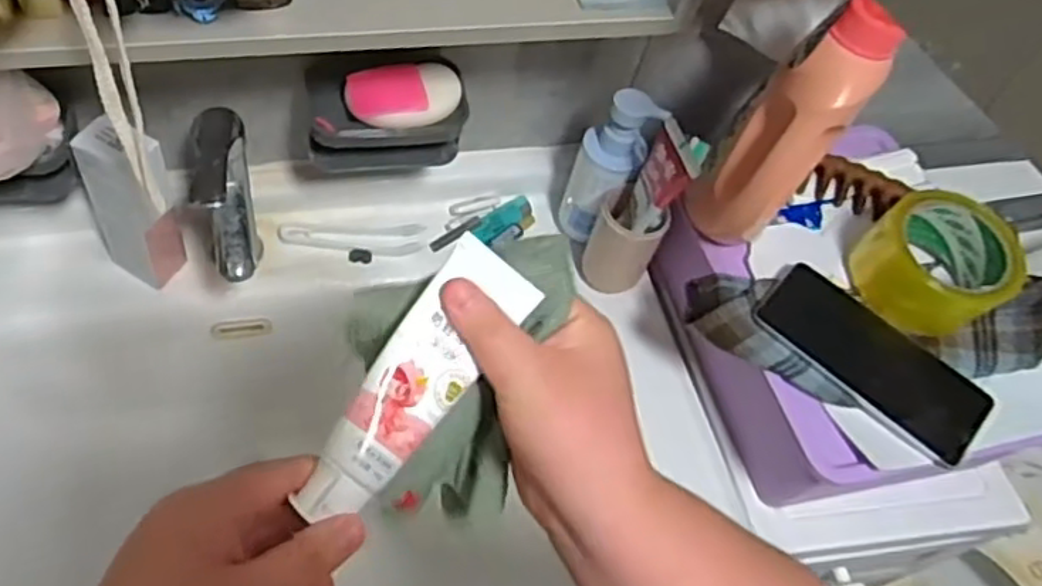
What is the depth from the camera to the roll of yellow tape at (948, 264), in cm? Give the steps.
Edge pixels: (878, 316), (996, 213)
Actual span across the line of sight: about 12.5 cm
Span in the image = sqrt((996 - 878)^2 + (316 - 213)^2) = 157 px
Focal length: about 790 px
Depth = focal length * actual span / span in the image = 790 * 12.5 / 157 = 62.9 cm
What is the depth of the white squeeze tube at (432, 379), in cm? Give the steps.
Edge pixels: (506, 263), (297, 514)
Actual span across the line of sight: about 13.5 cm
Span in the image = sqrt((506 - 297)^2 + (514 - 263)^2) = 327 px
Depth = focal length * actual span / span in the image = 790 * 13.5 / 327 = 32.6 cm
